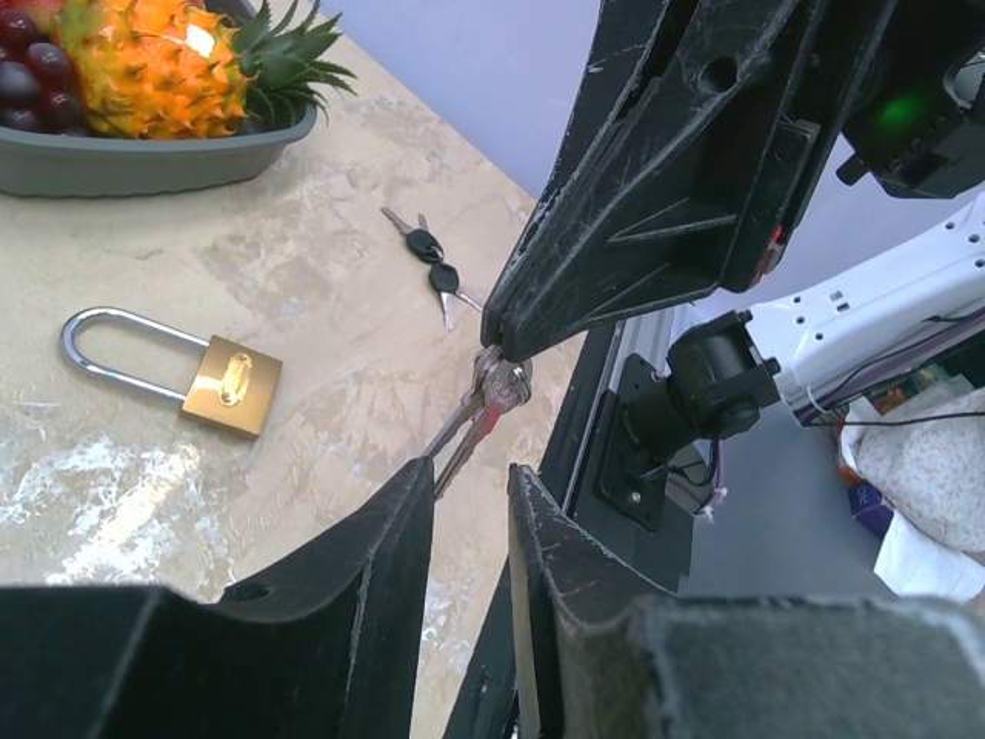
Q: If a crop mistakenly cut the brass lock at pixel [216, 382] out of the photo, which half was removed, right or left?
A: Left
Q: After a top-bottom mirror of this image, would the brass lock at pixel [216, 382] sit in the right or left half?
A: Left
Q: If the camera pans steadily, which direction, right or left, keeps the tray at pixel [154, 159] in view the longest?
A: Left
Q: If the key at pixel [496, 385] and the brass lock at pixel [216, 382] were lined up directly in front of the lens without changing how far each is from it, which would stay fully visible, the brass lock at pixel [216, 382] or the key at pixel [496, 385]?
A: The key
